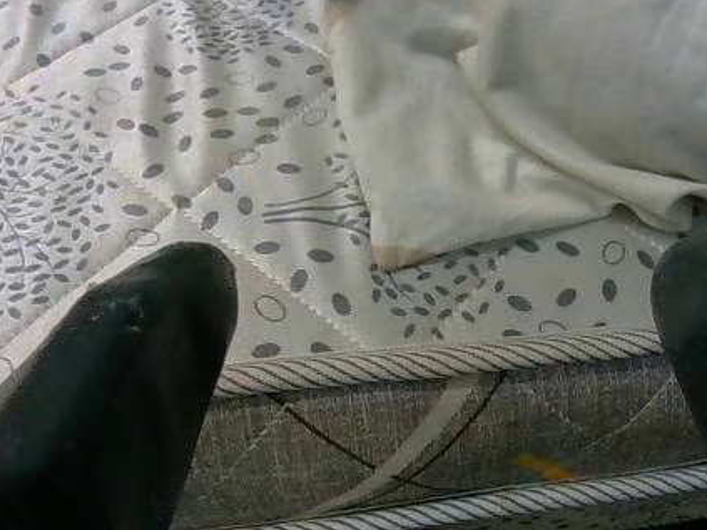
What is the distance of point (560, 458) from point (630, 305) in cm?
6.1

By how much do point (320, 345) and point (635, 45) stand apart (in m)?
0.137

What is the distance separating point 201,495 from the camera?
23.4 cm

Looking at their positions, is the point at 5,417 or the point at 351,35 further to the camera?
the point at 351,35

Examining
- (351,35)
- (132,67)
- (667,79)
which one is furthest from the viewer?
(132,67)

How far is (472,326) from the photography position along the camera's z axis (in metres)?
0.227

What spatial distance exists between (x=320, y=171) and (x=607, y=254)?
4.35 inches

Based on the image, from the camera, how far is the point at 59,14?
309 mm

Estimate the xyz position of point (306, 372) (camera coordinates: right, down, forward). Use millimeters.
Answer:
(-14, 33, 215)

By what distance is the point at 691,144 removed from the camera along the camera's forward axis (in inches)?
8.59

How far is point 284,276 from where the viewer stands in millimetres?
234

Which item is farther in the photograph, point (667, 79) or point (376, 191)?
point (376, 191)

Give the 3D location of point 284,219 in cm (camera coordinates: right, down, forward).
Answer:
(-2.4, -1.6, 24.7)

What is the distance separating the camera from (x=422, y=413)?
222 millimetres

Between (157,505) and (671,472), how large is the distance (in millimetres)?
237

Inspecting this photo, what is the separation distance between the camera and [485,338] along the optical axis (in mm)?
225

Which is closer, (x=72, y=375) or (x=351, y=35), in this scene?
(x=72, y=375)

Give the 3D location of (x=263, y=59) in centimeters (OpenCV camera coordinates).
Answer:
(-3.9, -8.8, 29.3)

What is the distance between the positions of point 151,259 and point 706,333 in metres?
0.072

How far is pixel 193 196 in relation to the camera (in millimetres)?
252

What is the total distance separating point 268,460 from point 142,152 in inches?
4.89

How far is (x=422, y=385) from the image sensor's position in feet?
0.719

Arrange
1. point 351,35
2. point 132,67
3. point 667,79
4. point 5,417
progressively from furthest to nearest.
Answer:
point 132,67, point 351,35, point 667,79, point 5,417
